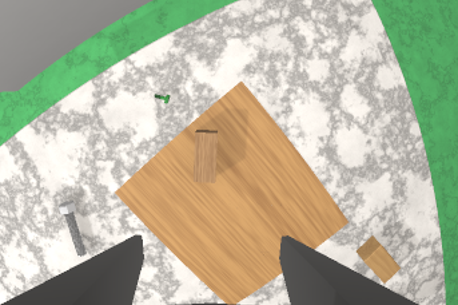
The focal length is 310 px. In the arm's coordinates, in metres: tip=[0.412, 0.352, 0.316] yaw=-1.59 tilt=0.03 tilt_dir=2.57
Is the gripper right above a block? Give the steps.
Block: at (204, 155)
Spot straight below the gripper: (215, 147)
Offset right in the picture: about -0.013 m
Offset up in the picture: about -0.011 m
Picture right, in the arm's axes = (cos(yaw), sin(yaw)) = (cos(-1.59), sin(-1.59)) = (-0.019, -1.000)
Picture up, in the arm's axes = (-sin(yaw), cos(yaw)) = (1.000, -0.019)
Move = offset right * picture right + offset up * picture up = -0.013 * (-0.019, -1.000) + (-0.011) * (1.000, -0.019) = (-0.011, 0.013) m
Goal = tip + move = (0.412, 0.352) + (-0.011, 0.013) = (0.401, 0.365) m
Length of the move = sqrt((-0.011)^2 + 0.013^2) = 0.017 m
Lined up (within 0.02 m)? 0.017 < 0.02, so yes
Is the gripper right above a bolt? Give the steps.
Bolt: at (74, 226)
Spot straight below the gripper: (215, 147)
Offset right in the picture: about -0.216 m
Offset up in the picture: about -0.124 m
Picture right, in the arm's axes = (cos(yaw), sin(yaw)) = (cos(-1.59), sin(-1.59)) = (-0.019, -1.000)
Picture up, in the arm's axes = (-sin(yaw), cos(yaw)) = (1.000, -0.019)
Move = offset right * picture right + offset up * picture up = -0.216 * (-0.019, -1.000) + (-0.124) * (1.000, -0.019) = (-0.120, 0.218) m
Goal = tip + move = (0.412, 0.352) + (-0.120, 0.218) = (0.292, 0.570) m
Length of the move = sqrt((-0.120)^2 + 0.218^2) = 0.249 m
Lined up (within 0.02 m)? 0.249 >= 0.02, so no
